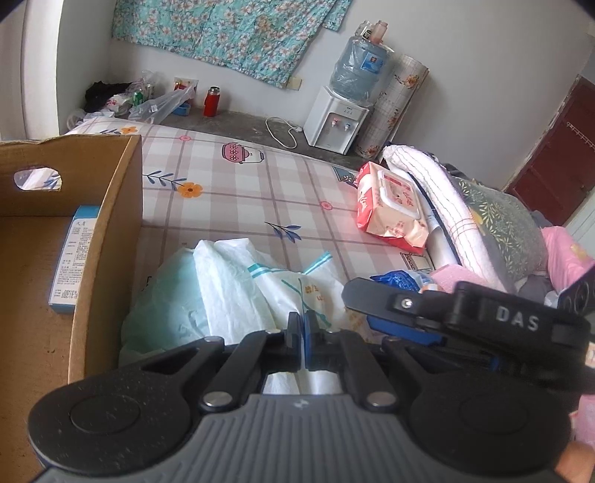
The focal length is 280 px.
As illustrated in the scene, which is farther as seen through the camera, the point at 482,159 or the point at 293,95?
the point at 482,159

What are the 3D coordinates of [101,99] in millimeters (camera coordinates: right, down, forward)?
(-1152, -907, 1108)

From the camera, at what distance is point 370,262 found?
1.330ft

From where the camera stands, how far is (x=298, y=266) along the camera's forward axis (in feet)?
1.16

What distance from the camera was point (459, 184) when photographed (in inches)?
21.83

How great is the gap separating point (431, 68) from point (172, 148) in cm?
187.5

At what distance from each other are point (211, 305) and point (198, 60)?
1786mm

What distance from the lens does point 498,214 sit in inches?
19.82

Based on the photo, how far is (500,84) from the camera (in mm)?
1499

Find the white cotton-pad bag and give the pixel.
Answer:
(298, 294)

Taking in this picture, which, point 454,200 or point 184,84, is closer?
point 454,200

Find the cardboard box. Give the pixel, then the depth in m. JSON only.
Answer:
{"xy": [108, 238], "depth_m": 0.155}

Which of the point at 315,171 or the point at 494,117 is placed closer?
the point at 315,171

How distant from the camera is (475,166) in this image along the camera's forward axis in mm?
2104

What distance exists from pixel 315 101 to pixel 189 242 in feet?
5.43

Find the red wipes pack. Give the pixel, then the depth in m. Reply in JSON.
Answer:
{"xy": [391, 208], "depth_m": 0.415}

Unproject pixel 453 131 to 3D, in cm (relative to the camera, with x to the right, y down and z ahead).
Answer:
(121.2, -100.1, 184.0)

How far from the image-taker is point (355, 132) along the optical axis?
1638 mm

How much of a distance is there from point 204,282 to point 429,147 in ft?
7.39

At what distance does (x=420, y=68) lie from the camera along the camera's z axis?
1.34 metres
